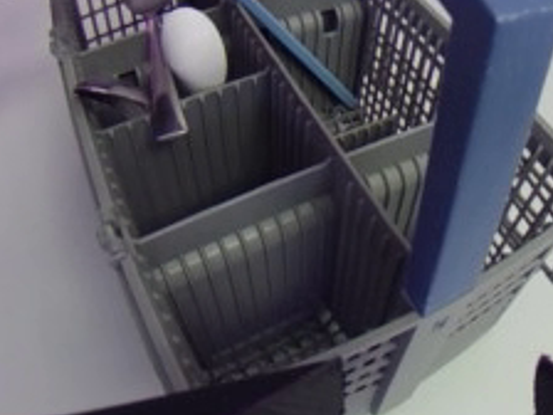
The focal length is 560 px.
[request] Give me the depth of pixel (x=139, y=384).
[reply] 25.5 cm.
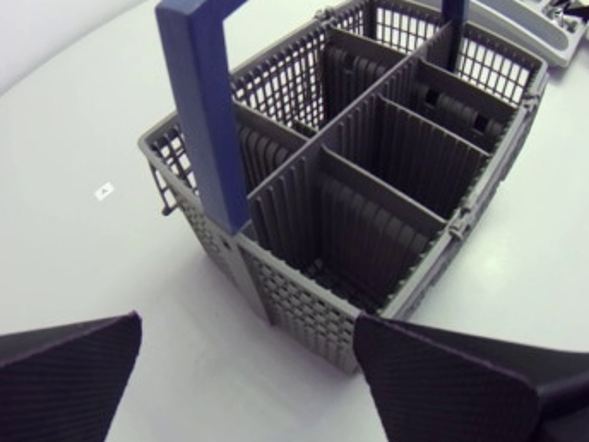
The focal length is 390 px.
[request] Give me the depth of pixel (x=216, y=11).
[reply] 9.7 cm.
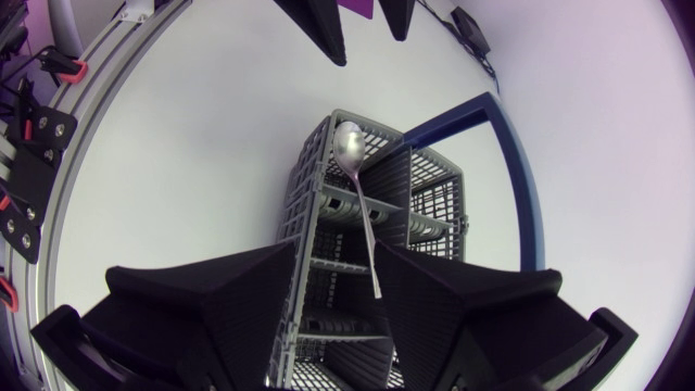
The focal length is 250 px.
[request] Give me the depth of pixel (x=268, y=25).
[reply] 33.0 cm.
